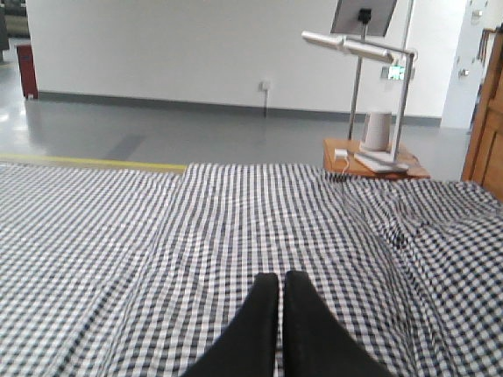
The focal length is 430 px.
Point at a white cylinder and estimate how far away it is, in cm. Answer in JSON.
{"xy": [379, 122], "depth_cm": 193.9}
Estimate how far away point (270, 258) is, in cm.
89.0
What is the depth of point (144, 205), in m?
1.325
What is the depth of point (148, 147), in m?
3.544
